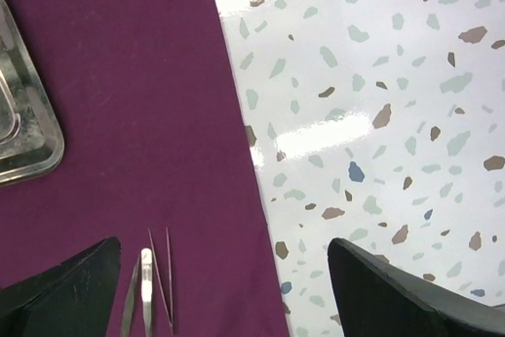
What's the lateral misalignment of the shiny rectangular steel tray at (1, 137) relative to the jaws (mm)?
Should be 200 mm to the left.

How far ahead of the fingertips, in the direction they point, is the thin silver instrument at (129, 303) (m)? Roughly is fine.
Looks like 0.09 m.

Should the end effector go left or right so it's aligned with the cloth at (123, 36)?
Left.

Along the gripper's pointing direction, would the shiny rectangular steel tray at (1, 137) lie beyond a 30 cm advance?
No.

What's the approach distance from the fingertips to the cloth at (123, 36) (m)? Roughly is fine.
0.22 m ahead.

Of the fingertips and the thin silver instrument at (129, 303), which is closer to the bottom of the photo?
The thin silver instrument at (129, 303) is closer to the bottom edge than the fingertips.

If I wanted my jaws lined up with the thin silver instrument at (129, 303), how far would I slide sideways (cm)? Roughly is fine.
For the thin silver instrument at (129, 303): 10 cm to the left.

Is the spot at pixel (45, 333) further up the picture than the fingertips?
No.

